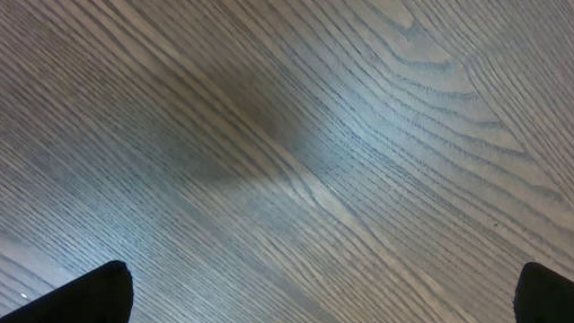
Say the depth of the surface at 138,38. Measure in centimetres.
23.0
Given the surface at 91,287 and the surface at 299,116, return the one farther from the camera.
surface at 299,116
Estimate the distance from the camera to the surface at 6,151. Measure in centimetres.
24.1
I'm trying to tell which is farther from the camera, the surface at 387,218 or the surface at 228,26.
surface at 387,218
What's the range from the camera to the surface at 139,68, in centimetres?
23.4
